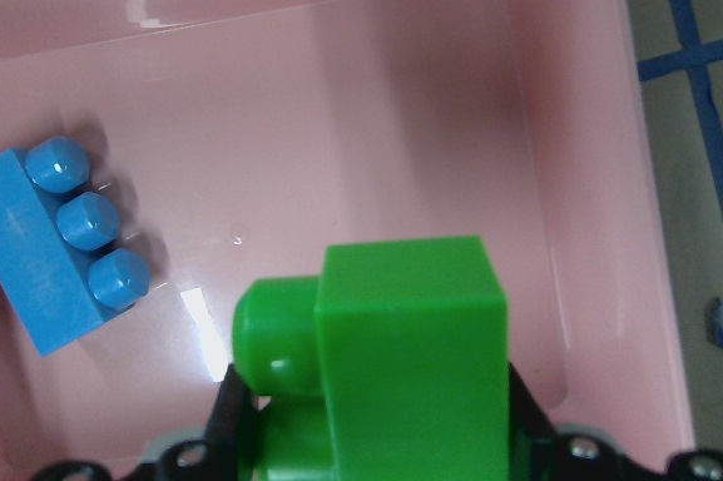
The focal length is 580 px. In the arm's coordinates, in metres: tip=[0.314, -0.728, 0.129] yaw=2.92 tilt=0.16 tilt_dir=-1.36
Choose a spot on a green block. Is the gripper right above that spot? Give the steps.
Green block: at (379, 356)
Where the gripper would land: (368, 391)
Gap right in the picture ≈ 0.003 m
Gap up in the picture ≈ 0.019 m
Picture right, in the arm's axes = (cos(yaw), sin(yaw)) = (cos(2.92), sin(2.92)) = (-0.976, 0.220)
Picture up, in the arm's axes = (-sin(yaw), cos(yaw)) = (-0.220, -0.976)
Move = gap right × picture right + gap up × picture up = 0.003 × (-0.976, 0.220) + 0.019 × (-0.220, -0.976) = (-0.007, -0.018) m
Target = tip + move = (0.314, -0.728) + (-0.007, -0.018) = (0.307, -0.746) m
Length of the move = √((-0.007)² + (-0.018)²) = 0.019 m
Lined up (within 0.02 m)? 0.019 < 0.02, so yes
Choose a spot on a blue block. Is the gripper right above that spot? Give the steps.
Blue block: at (64, 289)
Where the gripper would land: (368, 391)
Gap right in the picture ≈ -0.139 m
Gap up in the picture ≈ 0.015 m
Picture right, in the arm's axes = (cos(yaw), sin(yaw)) = (cos(2.92), sin(2.92)) = (-0.976, 0.220)
Picture up, in the arm's axes = (-sin(yaw), cos(yaw)) = (-0.220, -0.976)
Move = gap right × picture right + gap up × picture up = -0.139 × (-0.976, 0.220) + 0.015 × (-0.220, -0.976) = (0.132, -0.045) m
Target = tip + move = (0.314, -0.728) + (0.132, -0.045) = (0.446, -0.773) m
Length of the move = √(0.132² + (-0.045)²) = 0.139 m
Lined up (within 0.02 m)? 0.139 ≥ 0.02, so no
